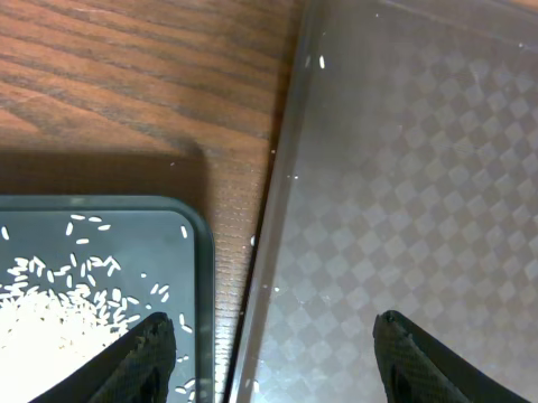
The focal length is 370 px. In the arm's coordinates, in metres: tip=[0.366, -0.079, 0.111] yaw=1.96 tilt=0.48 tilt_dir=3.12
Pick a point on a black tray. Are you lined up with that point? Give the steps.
Black tray: pixel (142, 240)
Where the gripper would land: (228, 255)
Error right in the picture ≈ -0.047 m
Error up in the picture ≈ 0.010 m
Picture right, in the arm's axes = (cos(yaw), sin(yaw)) = (cos(1.96), sin(1.96)) = (-0.379, 0.925)
Picture up, in the arm's axes = (-sin(yaw), cos(yaw)) = (-0.925, -0.379)
Move = error right · picture right + error up · picture up = -0.047 · (-0.379, 0.925) + 0.010 · (-0.925, -0.379) = (0.009, -0.047) m
New position = tip + move = (0.366, -0.079) + (0.009, -0.047) = (0.375, -0.126) m
Distance to move = √(0.009² + (-0.047)²) = 0.048 m
Lined up (within 0.02 m)? 0.048 ≥ 0.02, so no
